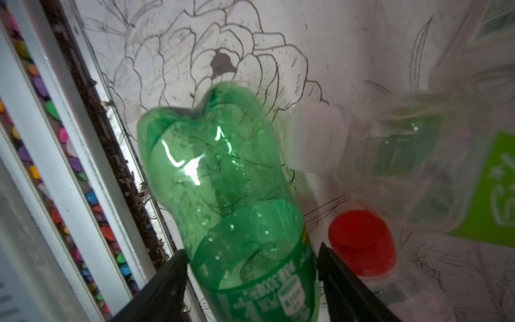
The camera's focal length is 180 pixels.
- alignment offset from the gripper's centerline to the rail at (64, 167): Left by 12.8 centimetres, then up by 2.8 centimetres.
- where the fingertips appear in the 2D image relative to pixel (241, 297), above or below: Above.
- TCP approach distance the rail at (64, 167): 4.2 centimetres.
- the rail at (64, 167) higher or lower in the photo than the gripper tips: Higher.
